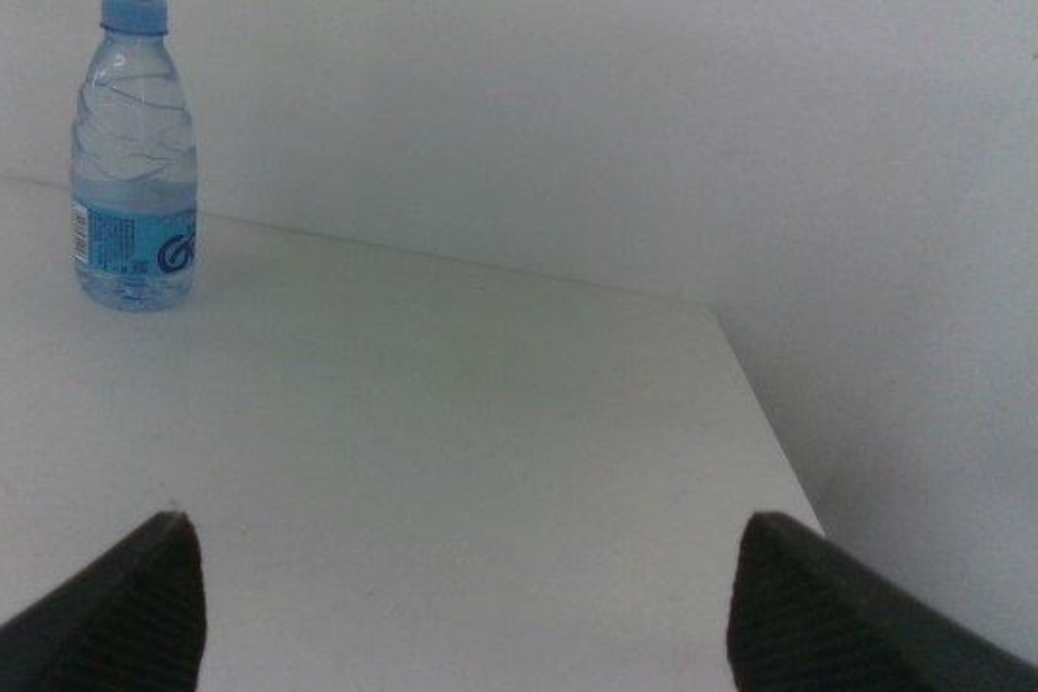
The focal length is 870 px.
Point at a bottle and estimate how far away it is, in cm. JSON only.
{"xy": [135, 173], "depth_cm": 46.4}
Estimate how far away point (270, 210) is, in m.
0.645
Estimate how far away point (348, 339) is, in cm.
51.7
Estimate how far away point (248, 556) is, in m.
0.350
